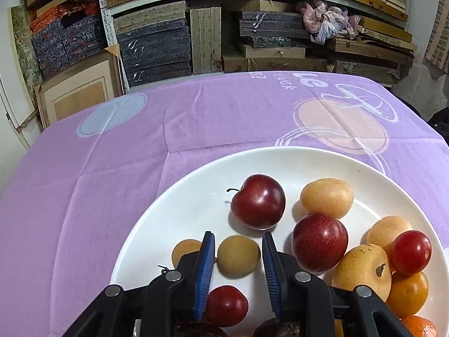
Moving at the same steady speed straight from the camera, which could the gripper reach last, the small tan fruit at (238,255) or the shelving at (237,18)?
the shelving
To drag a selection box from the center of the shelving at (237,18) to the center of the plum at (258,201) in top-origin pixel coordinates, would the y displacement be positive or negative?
positive
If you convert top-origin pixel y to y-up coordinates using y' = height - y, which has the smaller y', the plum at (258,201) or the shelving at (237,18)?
the plum
